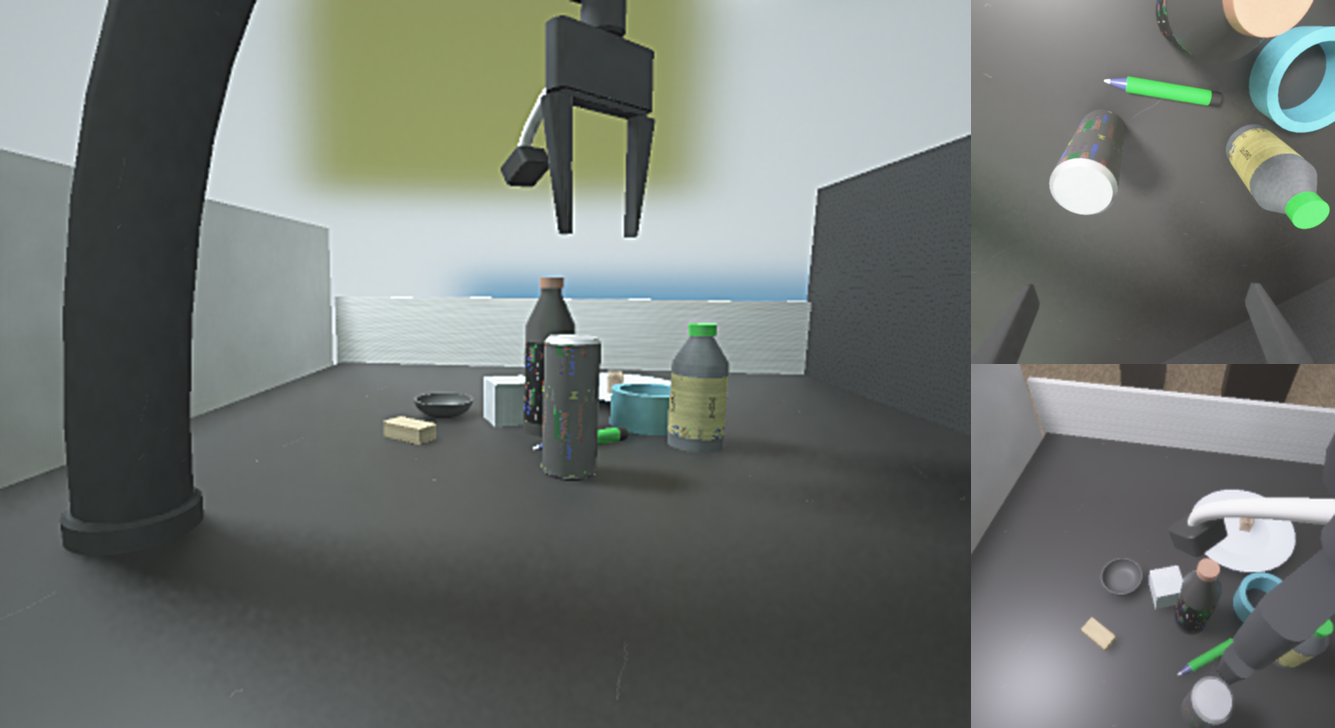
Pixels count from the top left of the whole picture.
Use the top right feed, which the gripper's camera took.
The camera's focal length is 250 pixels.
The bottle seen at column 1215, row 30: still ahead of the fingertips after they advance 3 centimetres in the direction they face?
yes
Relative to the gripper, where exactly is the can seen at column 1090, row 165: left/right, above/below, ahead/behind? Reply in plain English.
3.9 centimetres to the left, 1.3 centimetres up and 9.7 centimetres forward, gripper frame.
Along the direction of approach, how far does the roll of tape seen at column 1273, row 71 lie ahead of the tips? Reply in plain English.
About 18.5 centimetres.
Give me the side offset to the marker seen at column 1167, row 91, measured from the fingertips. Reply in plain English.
Probably 2.6 centimetres to the right.
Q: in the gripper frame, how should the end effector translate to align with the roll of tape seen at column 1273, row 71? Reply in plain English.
I'd say 12.3 centimetres to the right and 6.5 centimetres up.
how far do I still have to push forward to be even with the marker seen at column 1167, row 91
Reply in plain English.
21.5 centimetres more.
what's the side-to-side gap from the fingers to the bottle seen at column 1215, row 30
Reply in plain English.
Probably 3.6 centimetres to the right.
